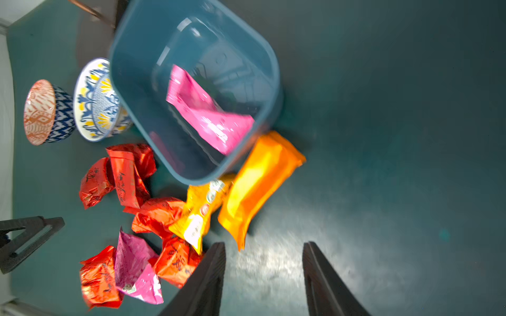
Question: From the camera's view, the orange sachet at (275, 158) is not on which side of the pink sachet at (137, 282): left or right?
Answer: left

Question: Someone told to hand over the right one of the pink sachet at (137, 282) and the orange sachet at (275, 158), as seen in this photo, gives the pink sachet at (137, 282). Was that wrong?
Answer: yes

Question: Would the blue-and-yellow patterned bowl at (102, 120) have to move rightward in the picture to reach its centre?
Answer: yes

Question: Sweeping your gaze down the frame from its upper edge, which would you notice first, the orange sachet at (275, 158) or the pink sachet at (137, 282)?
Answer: the orange sachet

